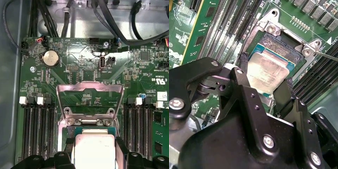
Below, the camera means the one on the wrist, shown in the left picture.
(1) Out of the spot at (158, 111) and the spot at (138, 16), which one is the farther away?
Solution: the spot at (138, 16)
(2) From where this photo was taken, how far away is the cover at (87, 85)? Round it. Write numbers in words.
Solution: seven inches
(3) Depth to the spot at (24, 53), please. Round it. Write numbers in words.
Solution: seven inches
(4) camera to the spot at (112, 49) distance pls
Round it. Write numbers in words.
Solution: seven inches
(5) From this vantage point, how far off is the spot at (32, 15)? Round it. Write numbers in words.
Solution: eight inches
